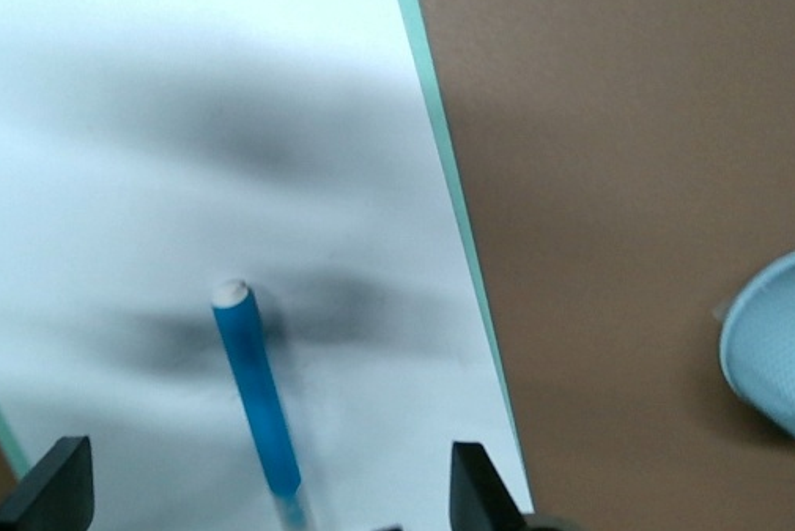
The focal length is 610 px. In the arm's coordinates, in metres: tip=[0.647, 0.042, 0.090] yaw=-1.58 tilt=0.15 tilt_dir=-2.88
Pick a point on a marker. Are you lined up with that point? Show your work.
Marker: pixel (235, 303)
Spot straight below the gripper: (279, 319)
Error right in the picture ≈ -0.017 m
Error up in the picture ≈ 0.012 m
Picture right, in the arm's axes = (cos(yaw), sin(yaw)) = (cos(-1.58), sin(-1.58)) = (-0.009, -1.000)
Picture up, in the arm's axes = (-sin(yaw), cos(yaw)) = (1.000, -0.009)
Move = error right * picture right + error up * picture up = -0.017 * (-0.009, -1.000) + 0.012 * (1.000, -0.009) = (0.012, 0.017) m
Goal = tip + move = (0.647, 0.042) + (0.012, 0.017) = (0.659, 0.059) m
Distance to move = sqrt(0.012^2 + 0.017^2) = 0.021 m
Lined up (within 0.02 m)? 0.021 >= 0.02, so no
